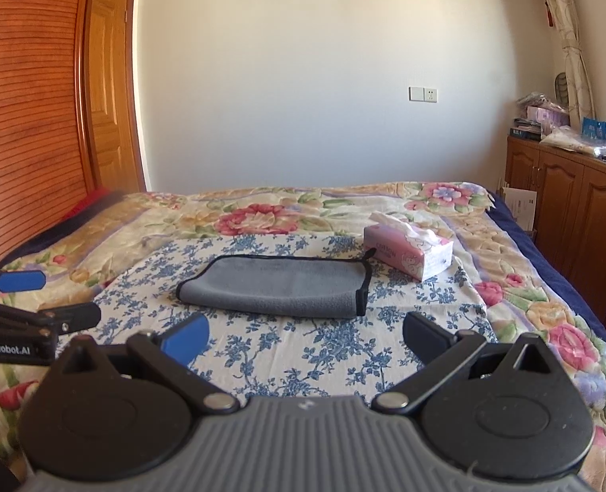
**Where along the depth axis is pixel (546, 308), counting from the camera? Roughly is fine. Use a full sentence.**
Judging by eye, pixel (546, 308) is 38 cm from the camera.

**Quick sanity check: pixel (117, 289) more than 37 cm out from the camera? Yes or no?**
Yes

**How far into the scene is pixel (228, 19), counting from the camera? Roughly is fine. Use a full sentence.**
Judging by eye, pixel (228, 19) is 140 cm from the camera.

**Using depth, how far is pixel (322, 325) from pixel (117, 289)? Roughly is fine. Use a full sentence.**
Taking depth into account, pixel (322, 325) and pixel (117, 289) are 40 cm apart.

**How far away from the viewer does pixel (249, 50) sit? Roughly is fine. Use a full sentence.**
The distance from the camera to pixel (249, 50) is 149 cm.

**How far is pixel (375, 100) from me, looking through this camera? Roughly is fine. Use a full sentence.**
The estimated depth of pixel (375, 100) from the camera is 152 cm.

